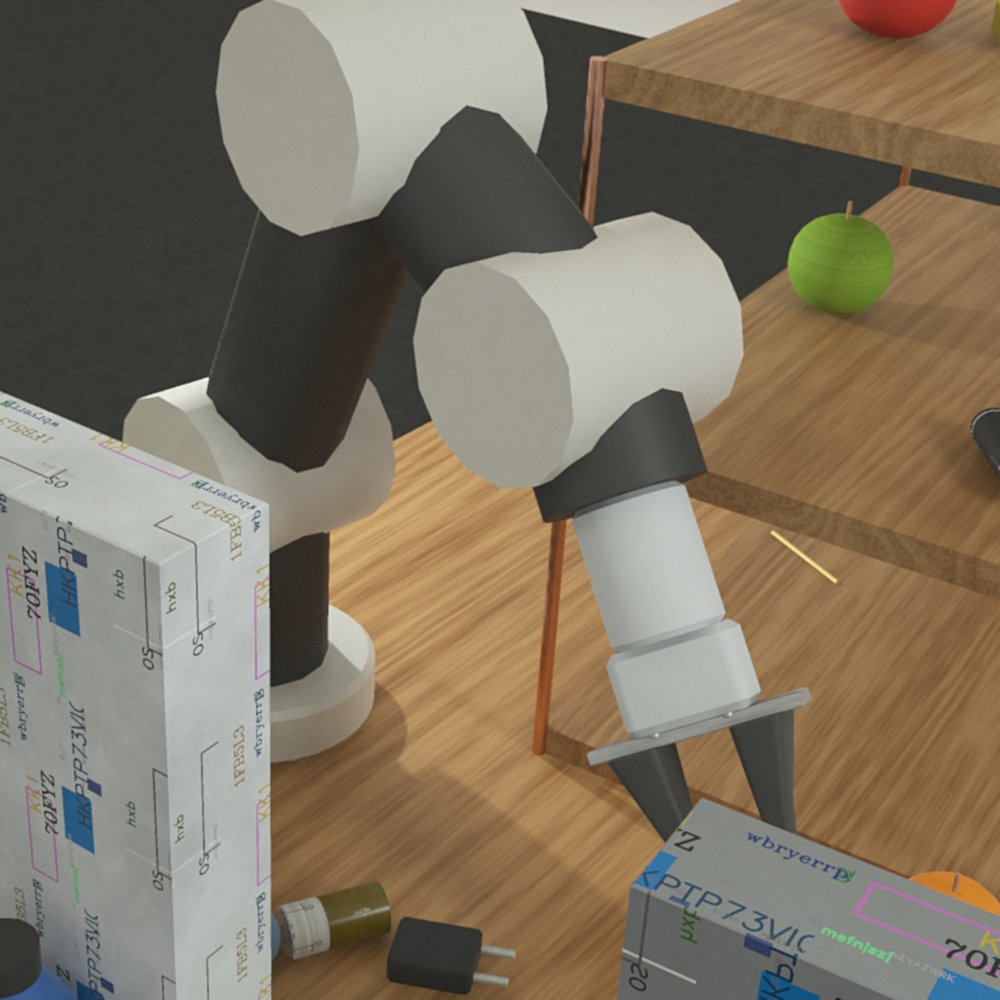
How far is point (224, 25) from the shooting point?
562.8 centimetres

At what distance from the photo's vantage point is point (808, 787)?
961mm

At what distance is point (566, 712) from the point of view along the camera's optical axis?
1008 mm

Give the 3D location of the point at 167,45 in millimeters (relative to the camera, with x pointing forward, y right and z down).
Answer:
(5384, -1009, -1379)

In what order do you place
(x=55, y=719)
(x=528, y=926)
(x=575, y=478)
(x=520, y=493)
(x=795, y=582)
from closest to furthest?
1. (x=55, y=719)
2. (x=575, y=478)
3. (x=528, y=926)
4. (x=795, y=582)
5. (x=520, y=493)

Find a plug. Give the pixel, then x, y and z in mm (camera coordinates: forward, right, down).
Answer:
[440,956], at (833, -28, 214)

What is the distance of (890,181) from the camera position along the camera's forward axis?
4650 mm

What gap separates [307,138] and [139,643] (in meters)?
0.254

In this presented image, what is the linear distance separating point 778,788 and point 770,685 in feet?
0.971

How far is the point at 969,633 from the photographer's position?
110.7cm

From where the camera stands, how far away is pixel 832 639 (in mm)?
1092

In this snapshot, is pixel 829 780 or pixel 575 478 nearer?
pixel 575 478

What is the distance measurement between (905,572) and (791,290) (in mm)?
214

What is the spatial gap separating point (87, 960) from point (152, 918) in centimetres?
5.7

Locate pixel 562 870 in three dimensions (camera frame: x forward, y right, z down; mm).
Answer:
(916, 32, 191)

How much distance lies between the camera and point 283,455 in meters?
0.901

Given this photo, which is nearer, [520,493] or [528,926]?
[528,926]

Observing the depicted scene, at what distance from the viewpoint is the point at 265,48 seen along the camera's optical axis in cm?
75.2
